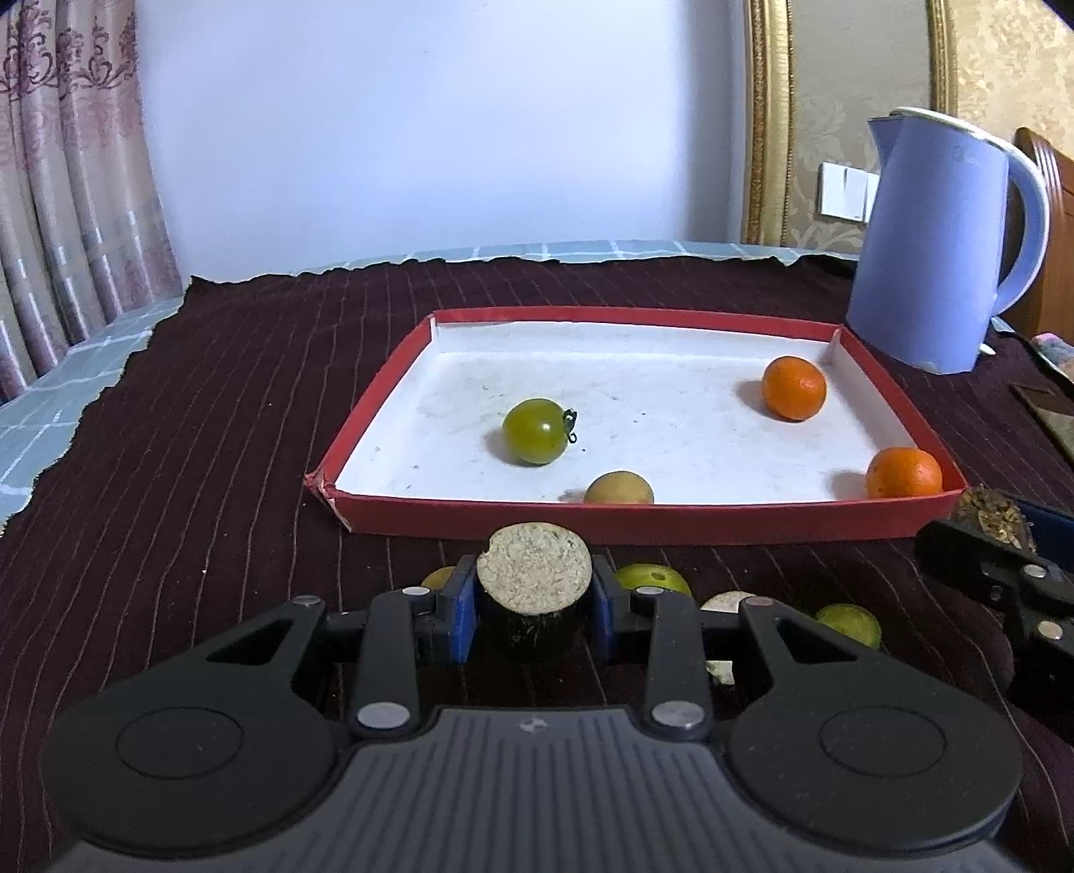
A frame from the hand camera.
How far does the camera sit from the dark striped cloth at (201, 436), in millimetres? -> about 302 millimetres
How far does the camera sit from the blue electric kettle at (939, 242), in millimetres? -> about 284 millimetres
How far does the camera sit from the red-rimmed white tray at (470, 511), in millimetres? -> about 201 millimetres
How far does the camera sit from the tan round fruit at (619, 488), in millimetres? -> about 210 millimetres
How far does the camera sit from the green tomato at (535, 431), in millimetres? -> about 247 millimetres
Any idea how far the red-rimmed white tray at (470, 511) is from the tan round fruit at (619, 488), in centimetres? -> about 6.3 centimetres
